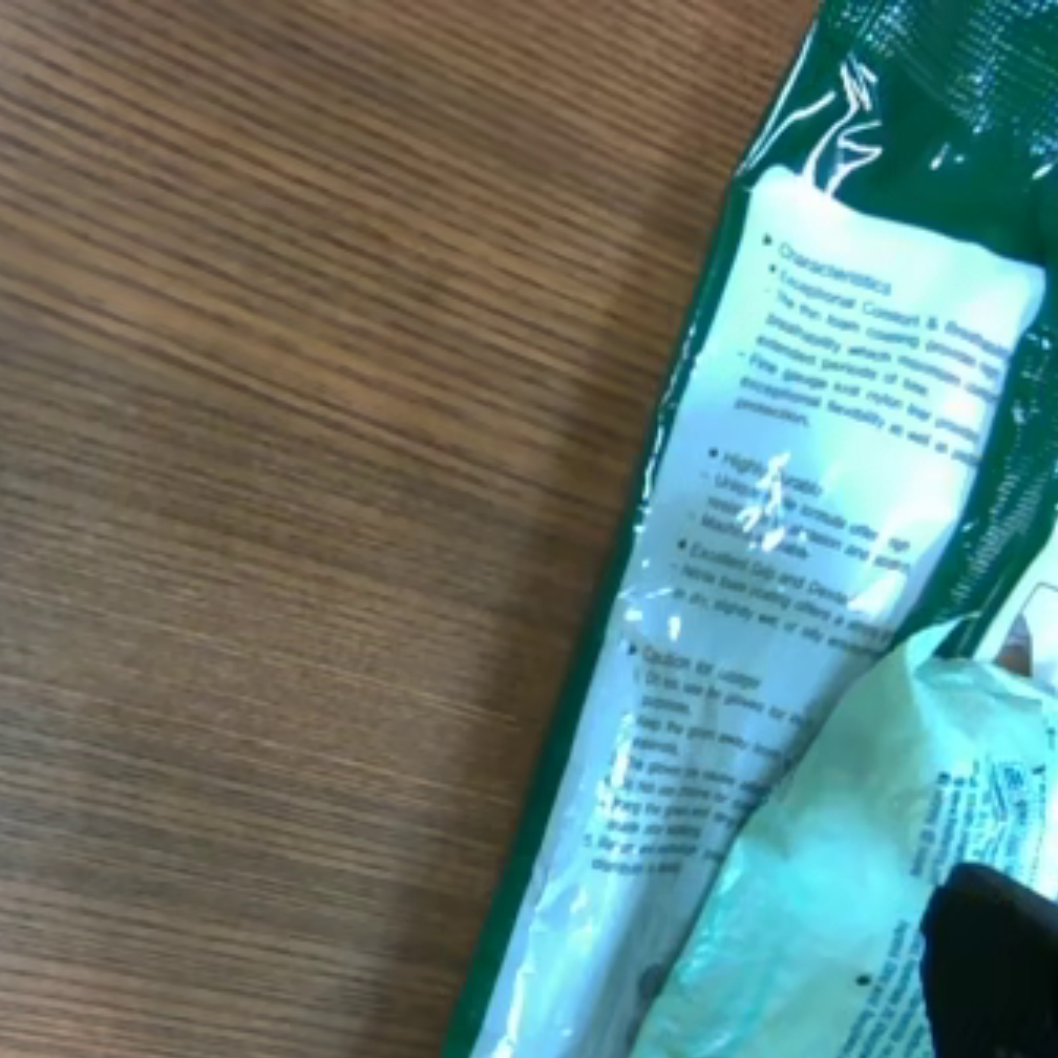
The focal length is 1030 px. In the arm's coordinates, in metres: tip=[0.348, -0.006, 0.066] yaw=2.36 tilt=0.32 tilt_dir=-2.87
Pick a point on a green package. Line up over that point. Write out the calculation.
Green package: pixel (895, 631)
Going straight down, the gripper lands at: (311, 686)
Gap right in the picture ≈ 0.097 m
Gap up in the picture ≈ 0.010 m
Picture right, in the arm's axes = (cos(yaw), sin(yaw)) = (cos(2.36), sin(2.36)) = (-0.710, 0.704)
Picture up, in the arm's axes = (-sin(yaw), cos(yaw)) = (-0.704, -0.710)
Move = gap right × picture right + gap up × picture up = 0.097 × (-0.710, 0.704) + 0.010 × (-0.704, -0.710) = (-0.076, 0.061) m
Goal = tip + move = (0.348, -0.006) + (-0.076, 0.061) = (0.272, 0.055) m
Length of the move = √((-0.076)² + 0.061²) = 0.097 m
Lined up already (within 0.02 m)? 0.097 ≥ 0.02, so no
